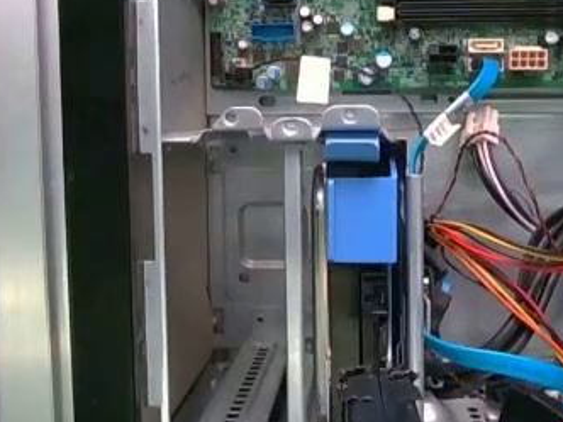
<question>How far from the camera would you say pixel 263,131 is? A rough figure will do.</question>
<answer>Approx. 0.21 meters</answer>
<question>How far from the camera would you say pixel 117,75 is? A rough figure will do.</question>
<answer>Approx. 0.19 meters</answer>
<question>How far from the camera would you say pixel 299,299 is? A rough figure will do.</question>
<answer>Approx. 0.21 meters</answer>
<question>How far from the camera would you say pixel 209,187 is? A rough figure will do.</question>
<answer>Approx. 0.37 meters</answer>
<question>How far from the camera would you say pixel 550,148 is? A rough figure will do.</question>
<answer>Approx. 0.34 meters</answer>
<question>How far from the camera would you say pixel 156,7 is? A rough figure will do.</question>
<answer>Approx. 0.20 meters</answer>
